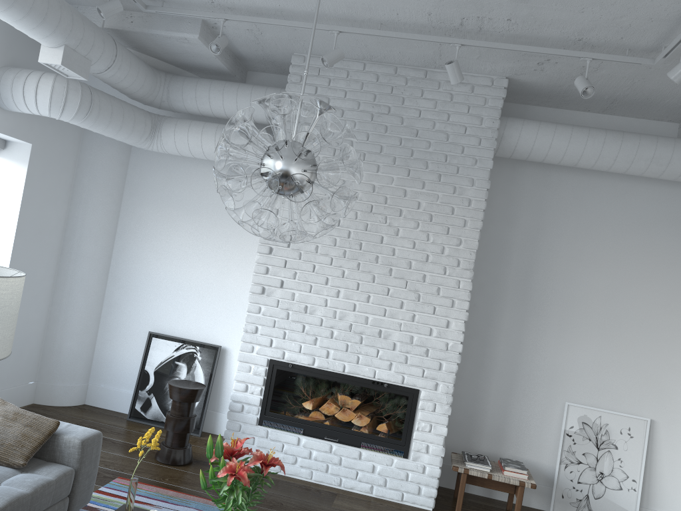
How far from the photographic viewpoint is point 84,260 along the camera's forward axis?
5218 millimetres

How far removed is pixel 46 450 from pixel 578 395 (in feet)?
12.5

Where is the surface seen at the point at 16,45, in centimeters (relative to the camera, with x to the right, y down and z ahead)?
(-235, -152, 428)

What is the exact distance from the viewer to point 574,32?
3467mm

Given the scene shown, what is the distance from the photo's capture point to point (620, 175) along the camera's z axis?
4.75 meters

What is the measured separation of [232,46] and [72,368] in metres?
3.12

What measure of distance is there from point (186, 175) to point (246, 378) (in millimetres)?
1970

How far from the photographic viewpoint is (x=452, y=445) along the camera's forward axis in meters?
4.85

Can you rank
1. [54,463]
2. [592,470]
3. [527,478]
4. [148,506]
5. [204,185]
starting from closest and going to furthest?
[54,463] → [148,506] → [527,478] → [592,470] → [204,185]

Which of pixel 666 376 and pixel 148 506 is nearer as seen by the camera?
pixel 148 506

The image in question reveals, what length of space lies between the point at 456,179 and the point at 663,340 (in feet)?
6.89

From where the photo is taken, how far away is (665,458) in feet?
15.1

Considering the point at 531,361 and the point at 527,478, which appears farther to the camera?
the point at 531,361

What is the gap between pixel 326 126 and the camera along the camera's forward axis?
201 cm

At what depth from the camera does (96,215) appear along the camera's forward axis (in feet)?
17.2

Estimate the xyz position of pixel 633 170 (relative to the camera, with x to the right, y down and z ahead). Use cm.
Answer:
(216, -63, 436)

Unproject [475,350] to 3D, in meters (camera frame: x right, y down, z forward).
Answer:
(1.12, 0.78, 4.86)

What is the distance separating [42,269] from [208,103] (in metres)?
1.99

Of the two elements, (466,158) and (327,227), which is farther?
(466,158)

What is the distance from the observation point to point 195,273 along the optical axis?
528 cm

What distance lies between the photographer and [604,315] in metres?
4.72

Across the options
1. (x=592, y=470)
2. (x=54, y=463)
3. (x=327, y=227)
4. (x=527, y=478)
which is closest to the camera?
(x=327, y=227)

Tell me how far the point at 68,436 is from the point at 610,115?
14.7ft
